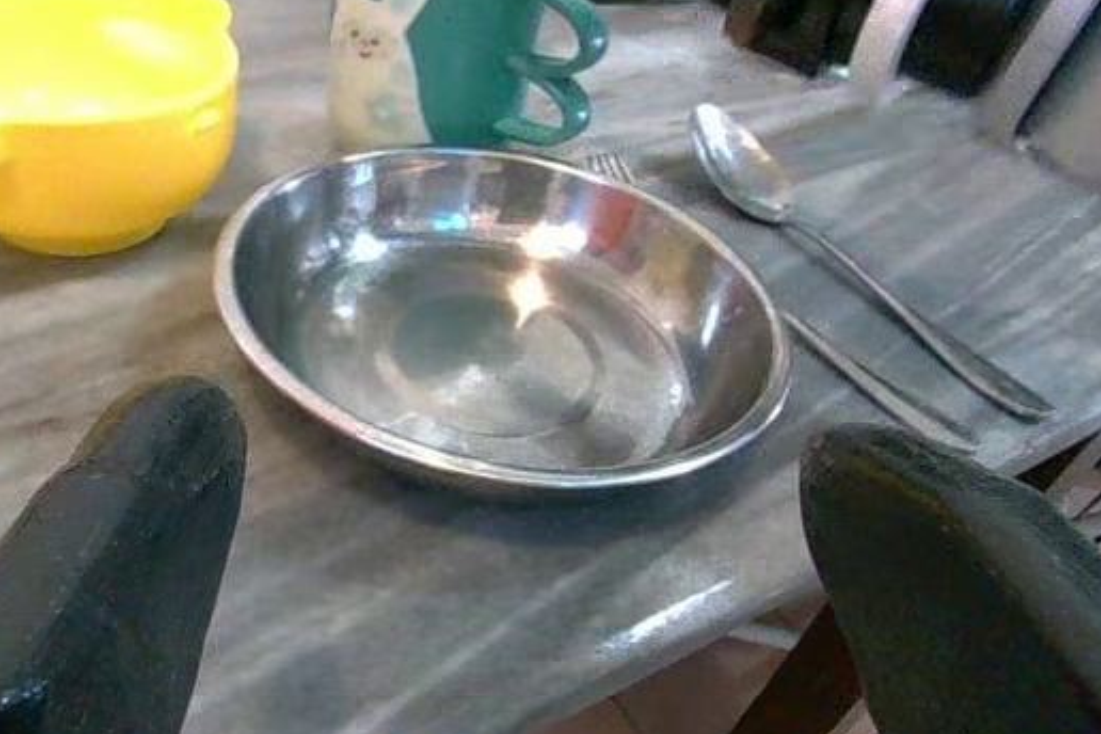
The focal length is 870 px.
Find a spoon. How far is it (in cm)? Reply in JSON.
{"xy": [745, 173], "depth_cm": 37.2}
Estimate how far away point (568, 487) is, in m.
0.194
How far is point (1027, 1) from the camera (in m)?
0.214
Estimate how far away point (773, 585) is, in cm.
22.0
